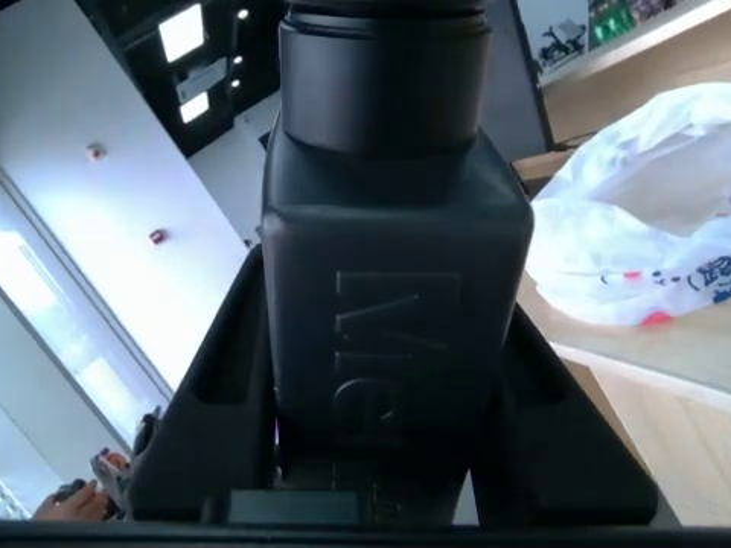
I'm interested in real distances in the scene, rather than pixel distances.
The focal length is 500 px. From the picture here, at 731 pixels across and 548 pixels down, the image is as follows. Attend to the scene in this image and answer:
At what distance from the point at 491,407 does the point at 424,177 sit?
42 mm

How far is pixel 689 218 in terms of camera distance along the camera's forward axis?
1.778 feet

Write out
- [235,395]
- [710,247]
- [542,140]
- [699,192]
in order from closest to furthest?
[235,395] → [710,247] → [699,192] → [542,140]

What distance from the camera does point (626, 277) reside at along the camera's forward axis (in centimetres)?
42.7

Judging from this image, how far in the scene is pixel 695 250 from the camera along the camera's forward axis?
1.343 ft

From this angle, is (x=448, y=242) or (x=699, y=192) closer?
(x=448, y=242)

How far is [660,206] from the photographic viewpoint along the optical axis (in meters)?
0.565

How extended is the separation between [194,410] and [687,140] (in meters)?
0.600

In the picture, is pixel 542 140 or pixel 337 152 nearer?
pixel 337 152

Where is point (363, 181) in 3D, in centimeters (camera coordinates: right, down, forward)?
(0.0, -1.2, 6.7)

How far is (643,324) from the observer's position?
0.448 metres

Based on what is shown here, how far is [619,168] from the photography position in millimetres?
568

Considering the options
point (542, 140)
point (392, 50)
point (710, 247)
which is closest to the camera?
point (392, 50)

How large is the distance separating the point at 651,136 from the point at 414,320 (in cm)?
59.8

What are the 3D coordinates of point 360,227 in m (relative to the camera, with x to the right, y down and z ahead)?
(-0.001, -0.006, 0.064)

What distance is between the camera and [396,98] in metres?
0.065

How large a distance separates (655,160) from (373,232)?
599 mm

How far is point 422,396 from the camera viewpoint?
8.0 cm

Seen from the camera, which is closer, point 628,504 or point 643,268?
point 628,504

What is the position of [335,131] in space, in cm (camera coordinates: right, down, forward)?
(-0.4, -2.0, 7.0)

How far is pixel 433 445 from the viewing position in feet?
0.286
